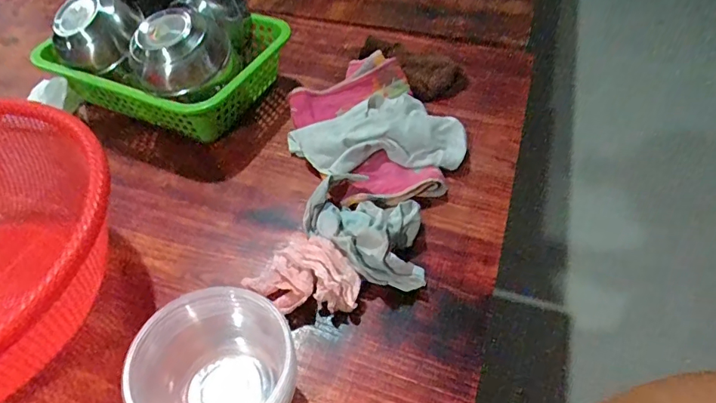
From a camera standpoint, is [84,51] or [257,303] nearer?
[257,303]

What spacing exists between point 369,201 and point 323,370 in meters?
0.176

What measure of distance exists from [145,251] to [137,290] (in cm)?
4.8

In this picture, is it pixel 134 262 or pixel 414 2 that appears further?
pixel 414 2

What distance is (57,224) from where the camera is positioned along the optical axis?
1.687ft

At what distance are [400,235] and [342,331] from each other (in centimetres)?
11.1

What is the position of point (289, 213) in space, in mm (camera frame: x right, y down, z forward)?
(-77, 14, 539)

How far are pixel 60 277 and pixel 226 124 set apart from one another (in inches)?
11.47

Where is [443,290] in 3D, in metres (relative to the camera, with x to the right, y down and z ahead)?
(0.084, 0.088, 0.470)

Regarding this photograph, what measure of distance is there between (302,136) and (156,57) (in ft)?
0.624

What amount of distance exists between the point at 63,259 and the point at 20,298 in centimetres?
14.8

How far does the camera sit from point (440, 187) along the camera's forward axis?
54.2cm

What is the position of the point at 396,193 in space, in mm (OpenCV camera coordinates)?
(43, -9, 530)

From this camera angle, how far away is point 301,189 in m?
0.562

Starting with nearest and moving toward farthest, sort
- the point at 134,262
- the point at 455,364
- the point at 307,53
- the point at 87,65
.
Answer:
the point at 455,364, the point at 134,262, the point at 87,65, the point at 307,53

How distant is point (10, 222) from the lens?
0.523 meters

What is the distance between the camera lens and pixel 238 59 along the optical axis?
2.004 ft

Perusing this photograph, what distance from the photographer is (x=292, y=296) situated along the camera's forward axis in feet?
1.476

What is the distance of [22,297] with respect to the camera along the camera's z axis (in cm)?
46.7

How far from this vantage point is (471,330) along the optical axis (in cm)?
45.2

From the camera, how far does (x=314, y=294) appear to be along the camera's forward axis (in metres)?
0.456

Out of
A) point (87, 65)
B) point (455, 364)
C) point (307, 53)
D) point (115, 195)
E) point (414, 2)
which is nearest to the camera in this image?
point (455, 364)

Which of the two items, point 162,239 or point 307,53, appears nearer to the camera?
point 162,239
